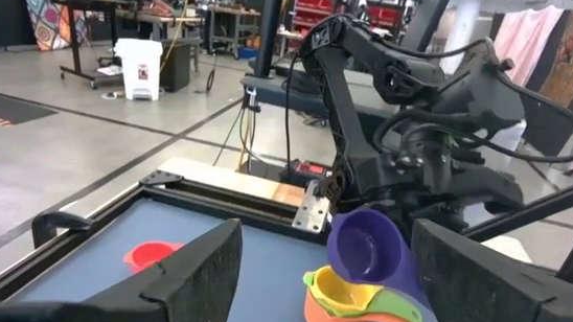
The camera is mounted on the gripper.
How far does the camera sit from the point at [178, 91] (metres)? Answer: 4.35m
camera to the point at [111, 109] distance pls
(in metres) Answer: 3.48m
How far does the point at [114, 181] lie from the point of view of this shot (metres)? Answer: 2.24m
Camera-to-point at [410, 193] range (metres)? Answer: 0.35m
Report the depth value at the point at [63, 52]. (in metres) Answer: 5.28m
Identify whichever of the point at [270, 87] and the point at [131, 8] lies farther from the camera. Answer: The point at [131, 8]
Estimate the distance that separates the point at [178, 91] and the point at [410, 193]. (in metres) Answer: 4.37m
